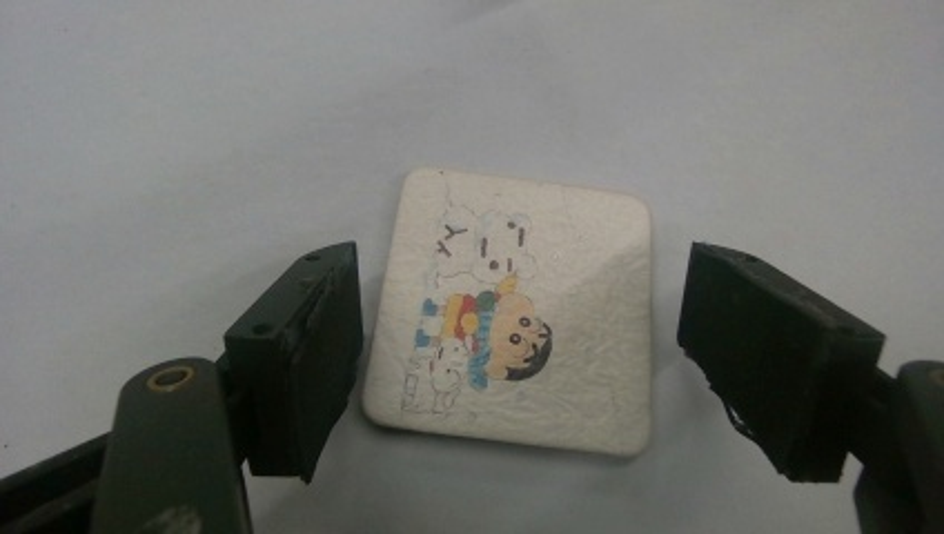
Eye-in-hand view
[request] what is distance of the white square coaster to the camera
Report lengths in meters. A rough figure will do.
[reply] 0.10 m
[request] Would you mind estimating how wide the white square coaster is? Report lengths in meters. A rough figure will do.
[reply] 0.06 m
